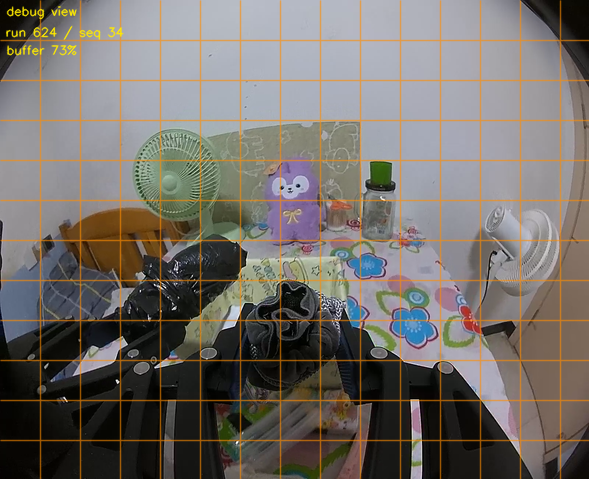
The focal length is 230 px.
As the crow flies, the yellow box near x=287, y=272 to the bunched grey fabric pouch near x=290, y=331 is 9.6 in.
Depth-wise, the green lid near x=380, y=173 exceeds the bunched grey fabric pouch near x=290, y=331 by 14.5 in.
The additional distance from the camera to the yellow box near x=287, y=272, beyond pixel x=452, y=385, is 10.9 in.
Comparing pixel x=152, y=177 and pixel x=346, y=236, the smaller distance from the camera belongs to pixel x=152, y=177.
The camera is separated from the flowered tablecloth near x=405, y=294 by 14.2 in.
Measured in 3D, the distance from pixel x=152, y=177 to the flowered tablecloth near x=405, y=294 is 22.0 in.
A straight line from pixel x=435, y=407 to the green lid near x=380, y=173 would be 19.1 in long.
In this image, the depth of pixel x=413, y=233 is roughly 21.2 in.
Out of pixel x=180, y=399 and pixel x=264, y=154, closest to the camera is pixel x=180, y=399.
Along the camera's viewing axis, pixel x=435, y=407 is 1.8 in out.
